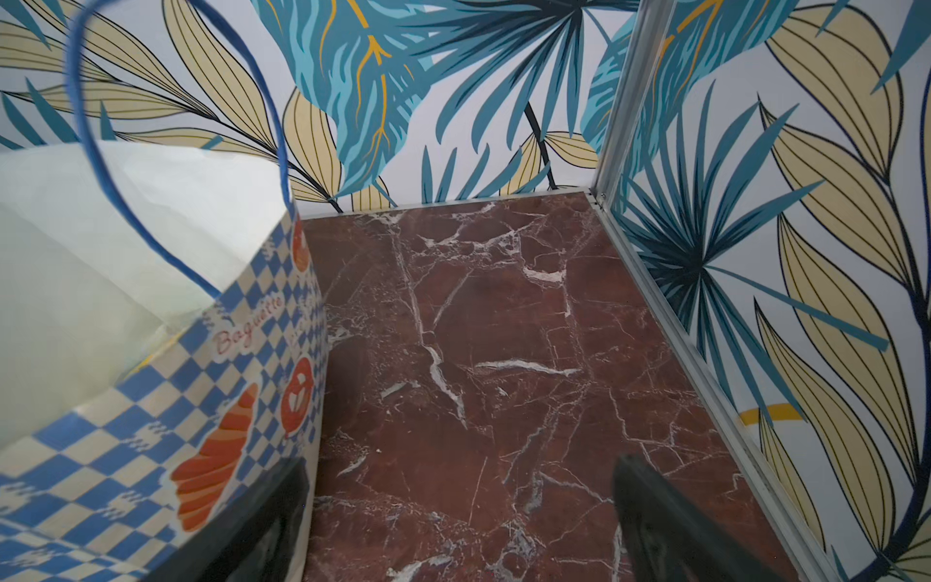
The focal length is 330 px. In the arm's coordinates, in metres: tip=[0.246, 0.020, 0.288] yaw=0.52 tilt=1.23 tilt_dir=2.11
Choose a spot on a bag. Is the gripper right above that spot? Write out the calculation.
Bag: pixel (131, 451)
Where the gripper would land: (477, 573)
Offset right in the image ≈ -0.141 m
Offset up in the image ≈ 0.017 m
Image right, in the arm's axes = (cos(yaw), sin(yaw)) = (cos(0.52), sin(0.52)) = (0.868, 0.497)
Image up, in the arm's axes = (-sin(yaw), cos(yaw)) = (-0.497, 0.868)
Move = offset right × image right + offset up × image up = -0.141 × (0.868, 0.497) + 0.017 × (-0.497, 0.868) = (-0.131, -0.055) m
New position = tip + move = (0.246, 0.020) + (-0.131, -0.055) = (0.115, -0.035) m
Distance to move = √((-0.131)² + (-0.055)²) = 0.142 m
Lined up (within 0.02 m)? 0.142 ≥ 0.02, so no
